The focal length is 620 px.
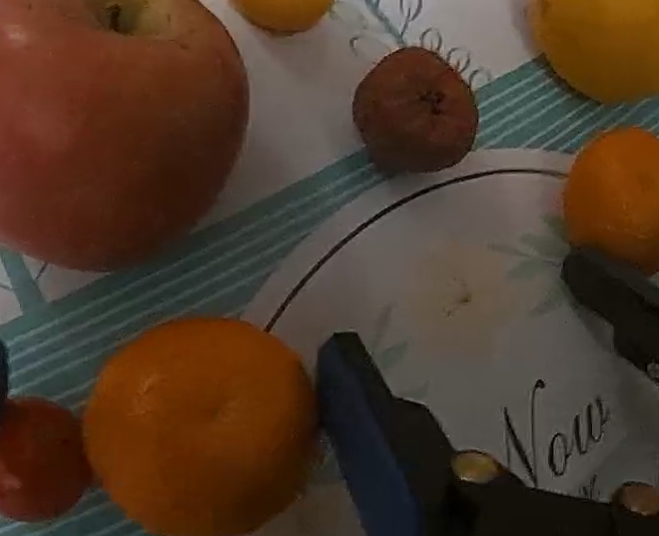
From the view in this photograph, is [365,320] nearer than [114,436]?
No

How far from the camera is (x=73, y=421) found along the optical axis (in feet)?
0.370

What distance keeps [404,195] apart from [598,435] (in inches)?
3.53

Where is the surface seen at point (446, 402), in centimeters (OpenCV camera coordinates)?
(3.1, 3.4, 15.2)

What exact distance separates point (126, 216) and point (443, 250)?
89mm

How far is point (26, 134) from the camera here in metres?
0.091

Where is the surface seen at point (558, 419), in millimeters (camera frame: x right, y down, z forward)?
(65, 42, 159)

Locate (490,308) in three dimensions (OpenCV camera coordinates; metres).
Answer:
(0.044, 0.011, 0.161)

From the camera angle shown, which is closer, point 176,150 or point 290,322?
point 176,150

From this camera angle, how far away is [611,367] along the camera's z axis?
16.7 cm

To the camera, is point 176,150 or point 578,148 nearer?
point 176,150

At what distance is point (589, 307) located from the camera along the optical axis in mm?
157

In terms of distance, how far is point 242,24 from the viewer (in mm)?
165

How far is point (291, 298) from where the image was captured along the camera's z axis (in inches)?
5.86

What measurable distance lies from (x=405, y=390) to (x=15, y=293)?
9.8cm

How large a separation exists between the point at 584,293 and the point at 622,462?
5.3 cm

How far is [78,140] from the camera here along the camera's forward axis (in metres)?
0.092

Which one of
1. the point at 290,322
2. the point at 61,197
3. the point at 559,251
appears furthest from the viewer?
the point at 559,251

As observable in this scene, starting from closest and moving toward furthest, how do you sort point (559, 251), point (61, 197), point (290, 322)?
1. point (61, 197)
2. point (290, 322)
3. point (559, 251)

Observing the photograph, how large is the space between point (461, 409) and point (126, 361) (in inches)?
3.41

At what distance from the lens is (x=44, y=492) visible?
0.103 meters

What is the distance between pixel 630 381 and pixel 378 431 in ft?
0.375

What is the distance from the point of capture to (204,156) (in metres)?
0.108
